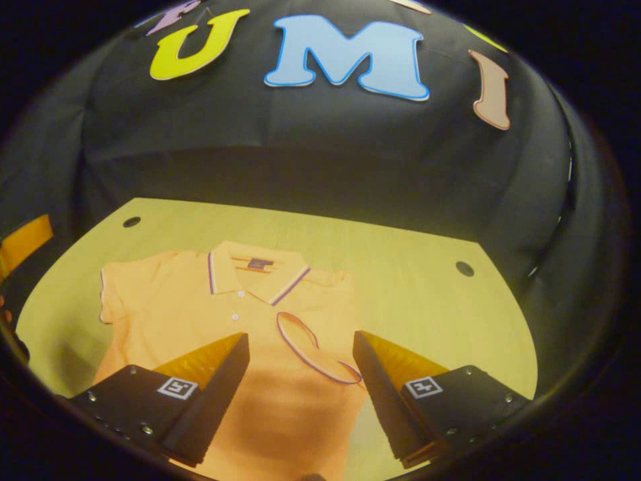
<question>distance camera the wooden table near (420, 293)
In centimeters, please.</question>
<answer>34.8 cm</answer>
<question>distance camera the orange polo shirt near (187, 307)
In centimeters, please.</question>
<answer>25.4 cm</answer>
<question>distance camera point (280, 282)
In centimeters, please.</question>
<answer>32.2 cm</answer>
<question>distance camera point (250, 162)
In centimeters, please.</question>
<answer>45.1 cm</answer>
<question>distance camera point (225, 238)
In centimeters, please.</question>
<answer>40.7 cm</answer>
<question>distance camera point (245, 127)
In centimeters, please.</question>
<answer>40.0 cm</answer>
